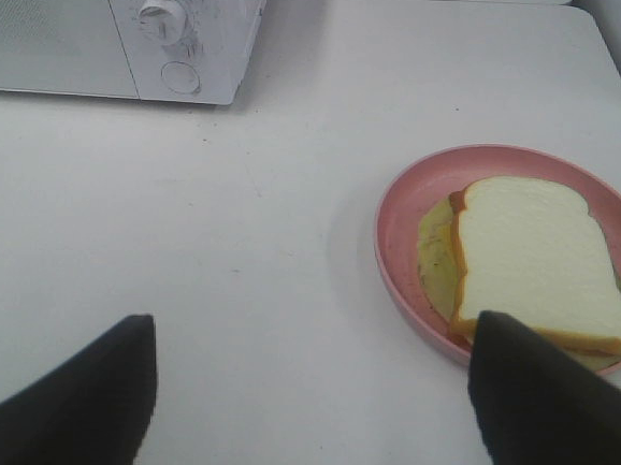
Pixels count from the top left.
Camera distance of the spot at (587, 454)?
Approximately 78 mm.
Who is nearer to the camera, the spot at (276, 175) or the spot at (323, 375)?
The spot at (323, 375) is nearer.
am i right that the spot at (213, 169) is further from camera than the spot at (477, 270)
Yep.
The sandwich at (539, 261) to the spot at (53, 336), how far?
Estimated: 342 mm.
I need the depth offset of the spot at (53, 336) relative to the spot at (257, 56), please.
That's about -210 mm.
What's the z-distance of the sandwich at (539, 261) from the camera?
About 363 mm from the camera.
